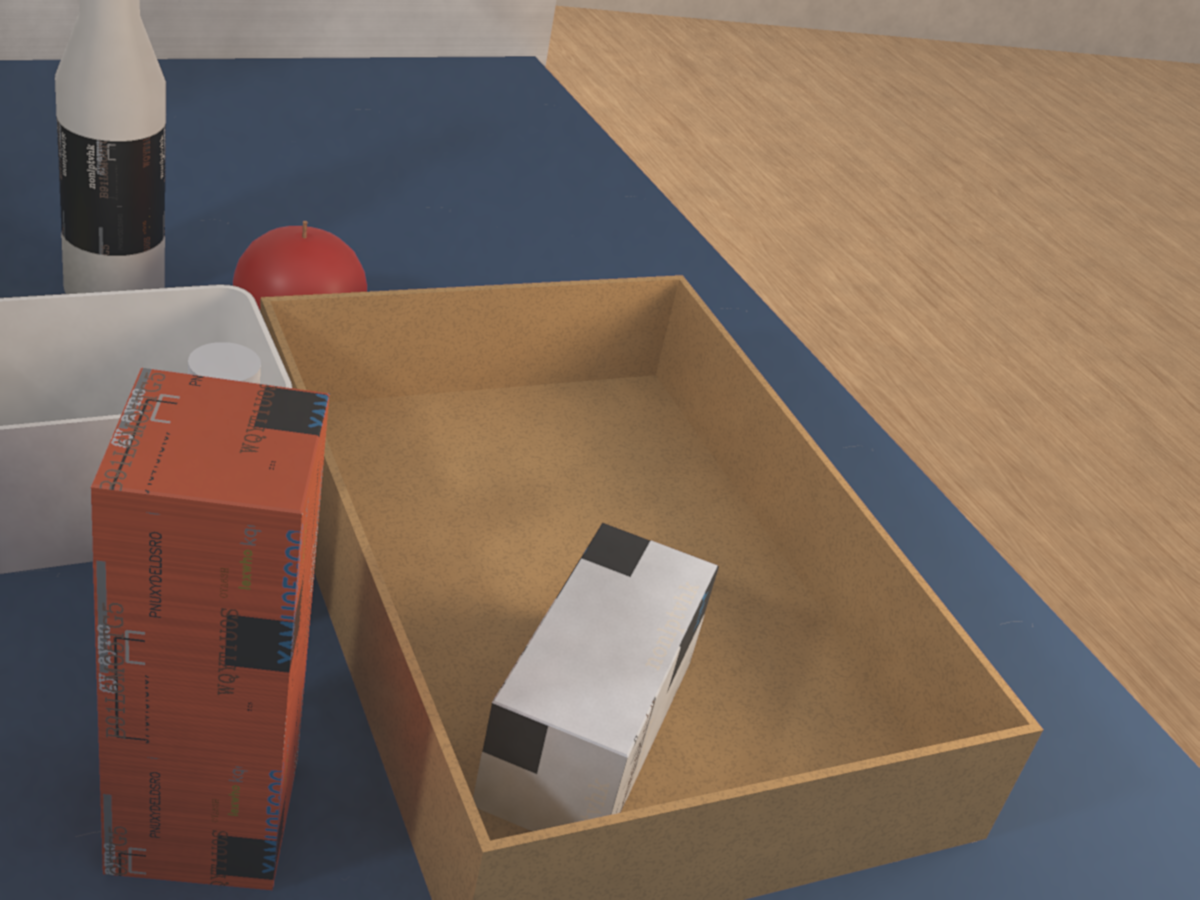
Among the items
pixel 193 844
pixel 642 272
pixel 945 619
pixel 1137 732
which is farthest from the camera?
pixel 642 272

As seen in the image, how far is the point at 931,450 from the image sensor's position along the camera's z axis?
2.08 metres

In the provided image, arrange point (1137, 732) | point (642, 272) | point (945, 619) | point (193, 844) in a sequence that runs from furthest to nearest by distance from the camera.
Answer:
point (642, 272) > point (1137, 732) > point (945, 619) > point (193, 844)

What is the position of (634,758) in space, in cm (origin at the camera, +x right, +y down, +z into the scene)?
(1.5, 13.1, 62.4)

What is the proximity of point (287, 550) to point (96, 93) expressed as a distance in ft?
1.44

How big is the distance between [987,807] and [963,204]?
2.25 meters

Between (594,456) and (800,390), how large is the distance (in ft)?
0.58

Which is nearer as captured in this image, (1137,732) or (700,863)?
(700,863)

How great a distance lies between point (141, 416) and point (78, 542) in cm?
24.1

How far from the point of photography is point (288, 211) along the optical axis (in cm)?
103.4

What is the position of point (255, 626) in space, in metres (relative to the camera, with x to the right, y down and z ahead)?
(-0.119, 0.061, 0.506)

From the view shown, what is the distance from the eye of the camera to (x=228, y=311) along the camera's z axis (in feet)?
2.60

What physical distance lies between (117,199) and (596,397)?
0.31 meters

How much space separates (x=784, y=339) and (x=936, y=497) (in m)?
0.18

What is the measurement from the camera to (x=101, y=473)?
0.47m

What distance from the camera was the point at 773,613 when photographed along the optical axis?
0.78 m

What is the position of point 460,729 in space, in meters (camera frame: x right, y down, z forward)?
(-0.064, 0.129, 0.677)

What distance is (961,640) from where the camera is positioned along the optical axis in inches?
26.83

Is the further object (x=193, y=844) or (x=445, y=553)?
(x=445, y=553)

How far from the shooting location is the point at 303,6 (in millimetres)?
1219

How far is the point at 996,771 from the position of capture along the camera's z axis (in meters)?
0.65

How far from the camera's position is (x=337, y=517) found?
0.69 m

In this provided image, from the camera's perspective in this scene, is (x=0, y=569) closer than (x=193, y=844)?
No
